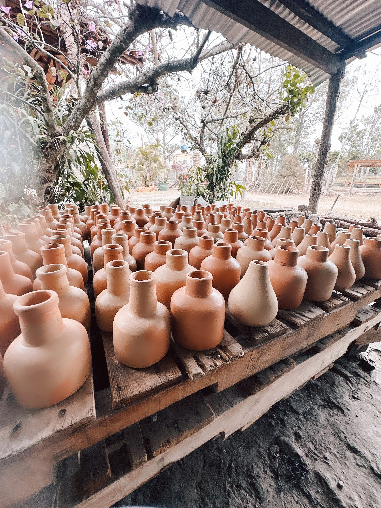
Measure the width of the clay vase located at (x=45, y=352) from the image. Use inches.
Approximately 5.4 in.
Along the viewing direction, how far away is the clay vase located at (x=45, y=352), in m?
0.420 m, roughly.
